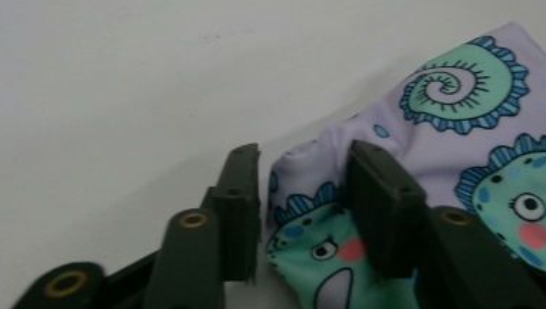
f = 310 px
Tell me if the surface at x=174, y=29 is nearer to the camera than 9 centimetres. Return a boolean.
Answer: false
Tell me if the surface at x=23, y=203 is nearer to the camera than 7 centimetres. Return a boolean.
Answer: false
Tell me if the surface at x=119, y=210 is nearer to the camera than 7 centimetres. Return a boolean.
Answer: false
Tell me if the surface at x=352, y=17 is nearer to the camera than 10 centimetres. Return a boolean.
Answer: false
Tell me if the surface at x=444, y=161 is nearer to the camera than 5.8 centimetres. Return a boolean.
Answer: false
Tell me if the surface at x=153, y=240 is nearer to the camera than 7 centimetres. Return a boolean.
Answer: false
